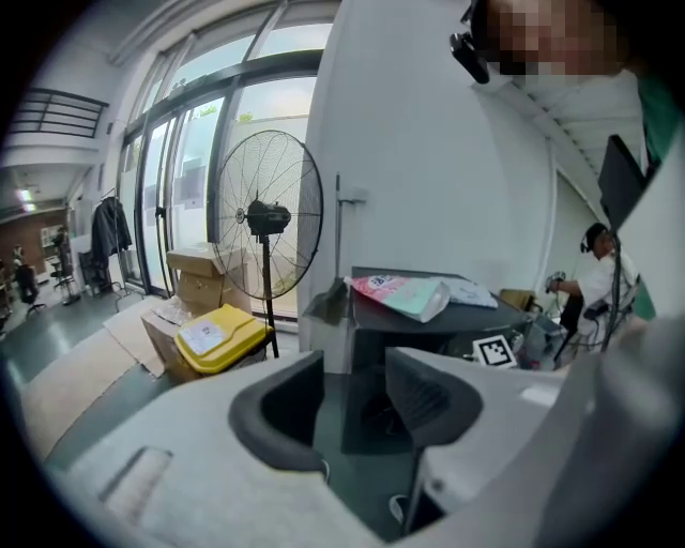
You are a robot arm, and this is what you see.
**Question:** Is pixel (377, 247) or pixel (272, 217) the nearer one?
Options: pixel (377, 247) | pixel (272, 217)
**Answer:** pixel (272, 217)

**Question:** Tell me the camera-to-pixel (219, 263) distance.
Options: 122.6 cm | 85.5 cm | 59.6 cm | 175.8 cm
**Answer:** 85.5 cm

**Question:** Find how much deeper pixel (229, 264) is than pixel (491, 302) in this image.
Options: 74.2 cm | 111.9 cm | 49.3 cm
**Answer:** 49.3 cm

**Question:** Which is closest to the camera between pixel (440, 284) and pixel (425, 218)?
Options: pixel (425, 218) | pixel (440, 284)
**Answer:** pixel (440, 284)

